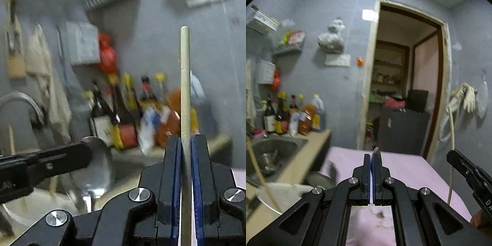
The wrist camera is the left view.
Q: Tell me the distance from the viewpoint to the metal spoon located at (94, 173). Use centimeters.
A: I'd say 21.1 centimetres.
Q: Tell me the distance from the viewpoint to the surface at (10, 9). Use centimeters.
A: I'd say 85.4 centimetres.
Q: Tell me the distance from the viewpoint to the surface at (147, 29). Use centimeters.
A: I'd say 100.5 centimetres.
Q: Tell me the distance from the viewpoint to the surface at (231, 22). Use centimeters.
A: I'd say 76.1 centimetres.
